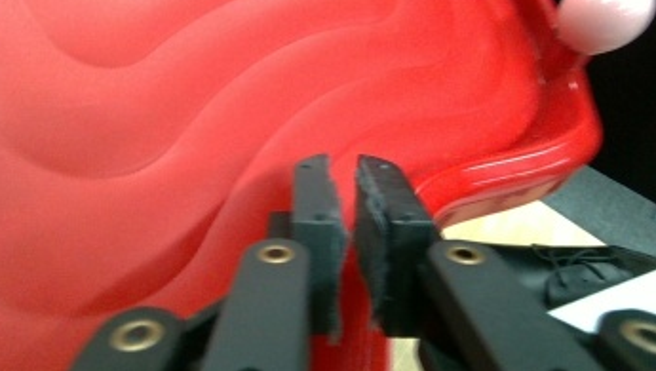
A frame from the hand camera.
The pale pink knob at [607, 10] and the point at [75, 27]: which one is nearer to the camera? Pretty sure it's the point at [75, 27].
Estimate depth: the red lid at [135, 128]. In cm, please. It's roughly 9.9 centimetres from the lens.
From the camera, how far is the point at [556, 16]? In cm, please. Estimated at 18.5 centimetres.
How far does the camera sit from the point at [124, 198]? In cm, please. Around 9.6 centimetres.
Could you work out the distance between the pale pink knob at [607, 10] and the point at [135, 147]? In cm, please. Around 17.5 centimetres.
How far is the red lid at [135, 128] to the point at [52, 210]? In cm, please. I get 2.7 centimetres.
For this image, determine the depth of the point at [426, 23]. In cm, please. About 16.1 centimetres from the camera.
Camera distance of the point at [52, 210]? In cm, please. It's about 8.8 centimetres away.
